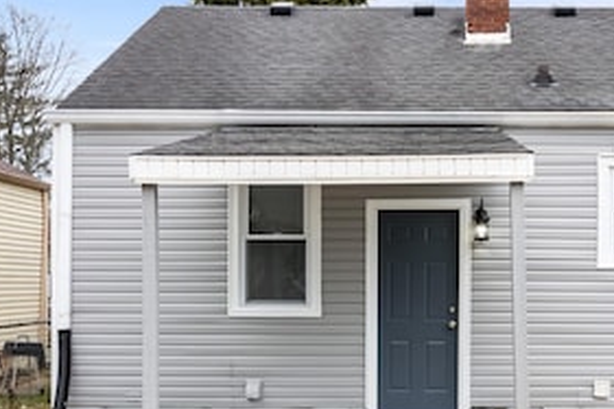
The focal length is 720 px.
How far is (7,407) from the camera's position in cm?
959

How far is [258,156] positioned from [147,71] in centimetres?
327

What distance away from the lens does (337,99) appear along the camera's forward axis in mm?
7561

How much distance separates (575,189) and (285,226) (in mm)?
2946

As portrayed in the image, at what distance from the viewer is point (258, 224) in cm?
746

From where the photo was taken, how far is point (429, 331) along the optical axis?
704 cm

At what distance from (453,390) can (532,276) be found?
1384 millimetres

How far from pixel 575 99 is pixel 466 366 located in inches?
115

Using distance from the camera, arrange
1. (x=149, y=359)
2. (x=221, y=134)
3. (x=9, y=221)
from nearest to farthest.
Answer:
(x=149, y=359), (x=221, y=134), (x=9, y=221)

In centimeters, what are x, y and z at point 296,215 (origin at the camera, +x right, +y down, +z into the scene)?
(-9, 12, 743)

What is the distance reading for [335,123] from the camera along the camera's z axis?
7.33 metres

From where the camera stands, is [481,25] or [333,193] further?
[481,25]

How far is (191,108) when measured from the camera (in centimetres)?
754

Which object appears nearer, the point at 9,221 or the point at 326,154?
the point at 326,154

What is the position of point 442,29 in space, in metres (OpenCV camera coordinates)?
(1.73, -2.19, 9.19)

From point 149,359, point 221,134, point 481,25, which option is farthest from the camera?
point 481,25

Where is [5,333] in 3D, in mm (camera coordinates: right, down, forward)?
(-4997, 2224, 12977)

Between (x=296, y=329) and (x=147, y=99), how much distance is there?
2750mm

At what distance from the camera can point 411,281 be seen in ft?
23.3

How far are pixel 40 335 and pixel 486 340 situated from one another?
9.68m

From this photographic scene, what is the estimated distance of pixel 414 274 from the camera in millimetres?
7115

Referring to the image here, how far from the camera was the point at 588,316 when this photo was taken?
678 centimetres
